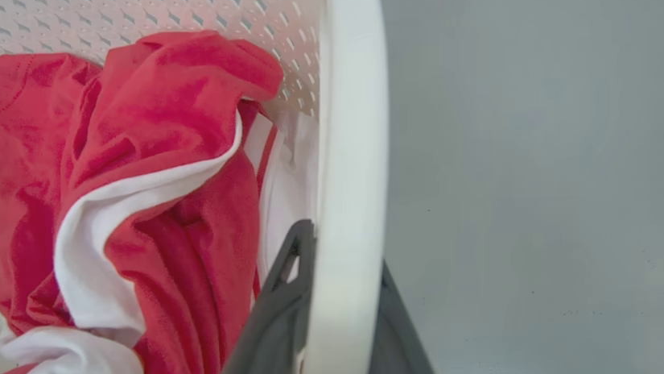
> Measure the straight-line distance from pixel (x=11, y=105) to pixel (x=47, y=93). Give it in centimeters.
2 cm
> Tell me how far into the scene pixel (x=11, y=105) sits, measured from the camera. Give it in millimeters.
202 mm
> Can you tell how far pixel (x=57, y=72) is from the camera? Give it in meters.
0.20 m
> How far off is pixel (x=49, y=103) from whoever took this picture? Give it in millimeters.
199 mm
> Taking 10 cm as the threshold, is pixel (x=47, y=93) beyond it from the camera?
Yes
